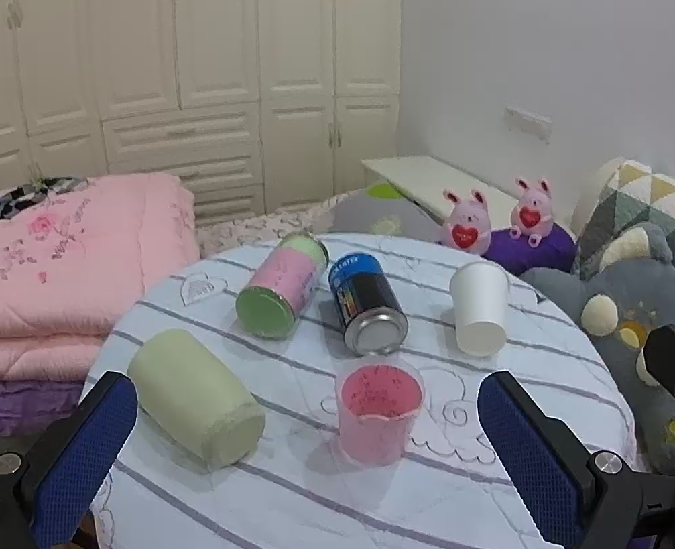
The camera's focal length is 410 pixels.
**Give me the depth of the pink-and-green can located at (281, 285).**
Approximately 0.417 metres.

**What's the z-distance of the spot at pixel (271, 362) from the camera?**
Around 0.404 metres.

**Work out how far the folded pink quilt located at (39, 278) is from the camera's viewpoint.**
The camera is 0.779 metres from the folded pink quilt located at (39, 278).

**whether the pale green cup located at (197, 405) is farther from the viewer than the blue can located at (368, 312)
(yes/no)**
No.

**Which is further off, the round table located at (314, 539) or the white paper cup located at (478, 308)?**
The more distant is the white paper cup.

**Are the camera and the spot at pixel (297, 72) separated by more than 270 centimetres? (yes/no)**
No.

